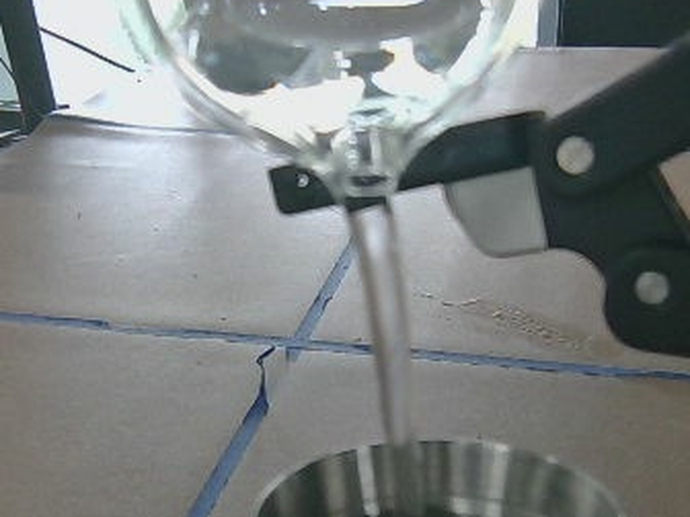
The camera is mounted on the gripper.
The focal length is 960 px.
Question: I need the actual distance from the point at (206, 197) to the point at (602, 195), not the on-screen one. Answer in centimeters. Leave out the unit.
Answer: 72.2

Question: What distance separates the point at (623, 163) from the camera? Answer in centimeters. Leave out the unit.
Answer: 12.5

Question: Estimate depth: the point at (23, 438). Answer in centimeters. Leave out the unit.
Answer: 51.8

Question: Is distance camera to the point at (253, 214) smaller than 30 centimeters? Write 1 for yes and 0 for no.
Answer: 0

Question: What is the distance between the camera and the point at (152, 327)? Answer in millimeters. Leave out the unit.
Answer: 627

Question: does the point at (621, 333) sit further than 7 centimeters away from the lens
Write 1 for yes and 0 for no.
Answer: 1

